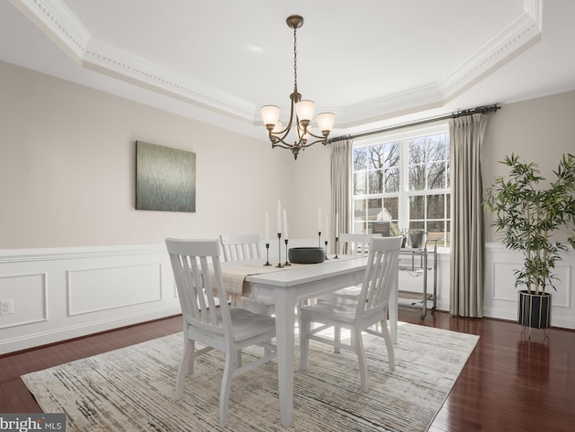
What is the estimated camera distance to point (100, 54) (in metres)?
2.97

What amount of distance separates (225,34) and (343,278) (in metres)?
2.27

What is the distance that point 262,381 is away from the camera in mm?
2279

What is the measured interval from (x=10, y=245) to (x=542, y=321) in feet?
16.2

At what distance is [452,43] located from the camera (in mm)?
2974

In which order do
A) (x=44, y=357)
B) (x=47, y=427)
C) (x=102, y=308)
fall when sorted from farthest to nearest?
(x=102, y=308) > (x=44, y=357) > (x=47, y=427)

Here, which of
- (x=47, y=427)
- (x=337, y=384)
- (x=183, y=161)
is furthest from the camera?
(x=183, y=161)

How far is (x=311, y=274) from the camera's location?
2.05m

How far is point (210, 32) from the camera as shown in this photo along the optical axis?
2.78m

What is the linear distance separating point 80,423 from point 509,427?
233cm

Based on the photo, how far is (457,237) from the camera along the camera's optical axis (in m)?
4.01

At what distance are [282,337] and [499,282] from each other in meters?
3.23

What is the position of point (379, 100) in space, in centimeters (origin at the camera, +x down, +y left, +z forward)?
(-152, -121, 429)

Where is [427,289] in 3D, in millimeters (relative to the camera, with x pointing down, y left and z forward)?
(982, -1862, 4348)

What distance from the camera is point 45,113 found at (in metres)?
3.01

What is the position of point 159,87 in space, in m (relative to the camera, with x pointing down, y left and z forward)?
(-1.37, 1.36, 3.48)

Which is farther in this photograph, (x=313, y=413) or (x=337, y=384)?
(x=337, y=384)

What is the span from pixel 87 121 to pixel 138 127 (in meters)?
0.53

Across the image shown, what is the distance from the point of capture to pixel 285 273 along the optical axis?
2100 mm

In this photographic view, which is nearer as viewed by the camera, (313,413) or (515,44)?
(313,413)

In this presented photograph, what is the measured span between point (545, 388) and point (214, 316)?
2.25m

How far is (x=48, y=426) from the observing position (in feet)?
5.66
